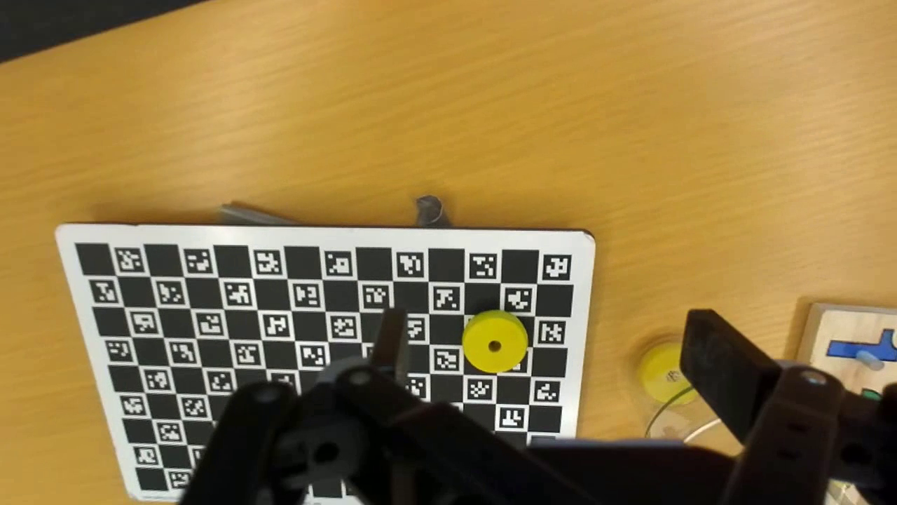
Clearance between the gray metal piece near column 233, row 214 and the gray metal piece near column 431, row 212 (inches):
2.7 inches
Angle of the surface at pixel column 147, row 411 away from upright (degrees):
86°
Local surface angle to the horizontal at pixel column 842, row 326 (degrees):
1°
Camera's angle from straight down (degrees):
16°
